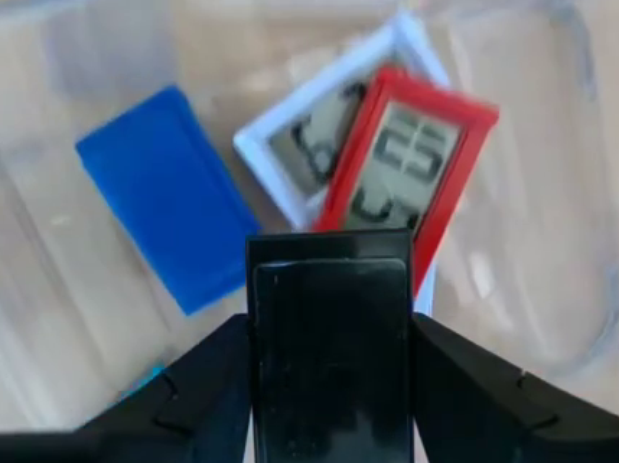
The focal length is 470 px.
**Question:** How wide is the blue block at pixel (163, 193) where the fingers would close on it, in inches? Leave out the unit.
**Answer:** 1.4

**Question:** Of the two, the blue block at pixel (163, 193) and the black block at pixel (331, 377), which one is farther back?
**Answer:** blue block

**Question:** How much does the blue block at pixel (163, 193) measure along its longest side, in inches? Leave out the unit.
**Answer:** 2.4

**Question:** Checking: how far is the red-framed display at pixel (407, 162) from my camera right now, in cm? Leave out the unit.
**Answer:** 12.8

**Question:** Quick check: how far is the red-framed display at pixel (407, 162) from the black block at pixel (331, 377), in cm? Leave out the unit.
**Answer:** 6.4

